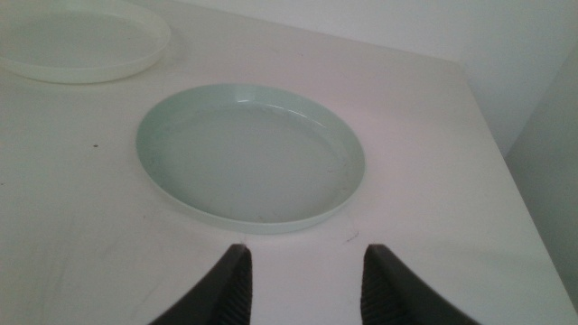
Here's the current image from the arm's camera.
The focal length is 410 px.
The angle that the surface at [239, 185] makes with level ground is 1 deg.
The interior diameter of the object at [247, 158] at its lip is 7.0 in.
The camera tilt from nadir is 51 deg.
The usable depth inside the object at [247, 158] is 0.6 in.
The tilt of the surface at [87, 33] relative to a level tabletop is 0 deg.
